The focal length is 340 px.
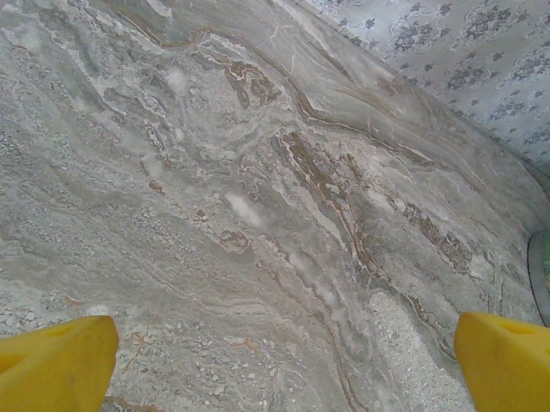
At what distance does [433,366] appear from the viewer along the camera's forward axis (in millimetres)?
304

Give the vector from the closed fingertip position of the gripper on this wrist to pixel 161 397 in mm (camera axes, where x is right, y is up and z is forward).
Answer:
(-65, -69, 88)

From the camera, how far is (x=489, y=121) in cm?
56.5

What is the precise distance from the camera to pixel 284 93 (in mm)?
313

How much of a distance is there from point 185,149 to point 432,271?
274 mm

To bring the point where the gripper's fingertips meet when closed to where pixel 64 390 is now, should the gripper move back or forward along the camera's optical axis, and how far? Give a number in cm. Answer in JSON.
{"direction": "back", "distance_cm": 2.0}

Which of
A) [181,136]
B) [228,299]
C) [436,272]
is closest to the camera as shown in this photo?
[228,299]

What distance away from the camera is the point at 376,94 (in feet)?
1.320

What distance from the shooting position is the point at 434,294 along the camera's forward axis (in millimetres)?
338

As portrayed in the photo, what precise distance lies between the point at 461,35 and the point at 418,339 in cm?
37.7

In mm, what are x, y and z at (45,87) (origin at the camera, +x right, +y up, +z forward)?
(-140, 71, 200)

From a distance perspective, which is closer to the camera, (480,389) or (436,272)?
(480,389)

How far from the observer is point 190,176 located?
0.233 metres

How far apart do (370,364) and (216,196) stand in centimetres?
17.9

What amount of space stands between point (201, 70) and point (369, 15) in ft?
0.843

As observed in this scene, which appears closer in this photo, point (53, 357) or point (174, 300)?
point (53, 357)

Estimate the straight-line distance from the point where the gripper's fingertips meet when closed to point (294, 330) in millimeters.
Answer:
156

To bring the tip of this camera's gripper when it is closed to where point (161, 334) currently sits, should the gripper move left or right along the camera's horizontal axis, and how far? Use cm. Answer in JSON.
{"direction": "left", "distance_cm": 6.9}

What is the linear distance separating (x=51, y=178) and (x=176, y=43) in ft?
0.476

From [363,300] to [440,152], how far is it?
0.855ft

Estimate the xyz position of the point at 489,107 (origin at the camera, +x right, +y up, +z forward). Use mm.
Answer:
(338, 159, 536)

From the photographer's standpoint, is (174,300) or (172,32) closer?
(174,300)

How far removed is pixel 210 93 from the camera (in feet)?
0.876

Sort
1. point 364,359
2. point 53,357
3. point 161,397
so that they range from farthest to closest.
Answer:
point 364,359 → point 161,397 → point 53,357

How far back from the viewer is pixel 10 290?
0.530ft

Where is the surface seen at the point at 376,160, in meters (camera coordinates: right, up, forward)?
(0.104, 0.049, 0.359)

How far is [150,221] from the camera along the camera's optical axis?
0.686 ft
